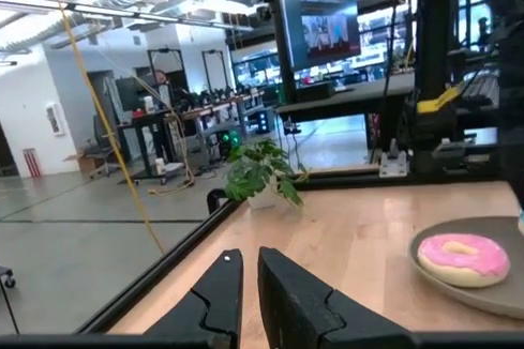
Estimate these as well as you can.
gripper aim correction toward the tiny white-pink donut at <464, 258>: 0.255 meters to the right and 0.131 meters down
